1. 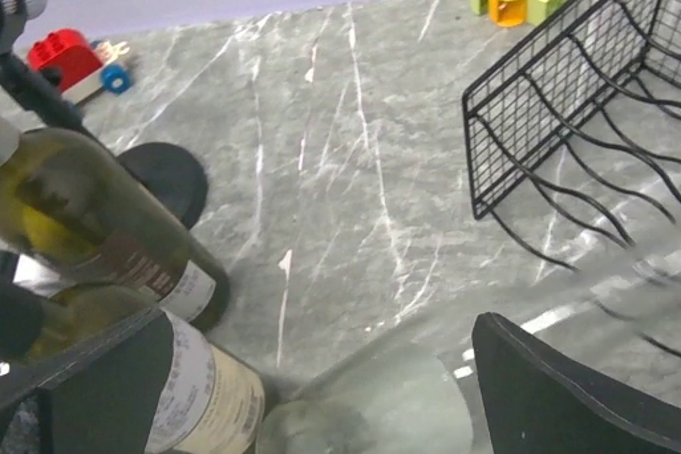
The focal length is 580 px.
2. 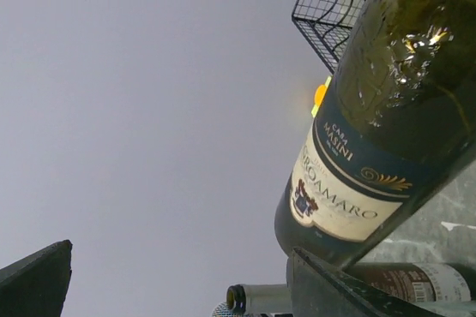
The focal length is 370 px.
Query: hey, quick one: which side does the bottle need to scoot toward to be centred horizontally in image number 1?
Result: Right
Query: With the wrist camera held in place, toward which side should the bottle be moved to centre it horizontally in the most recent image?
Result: Left
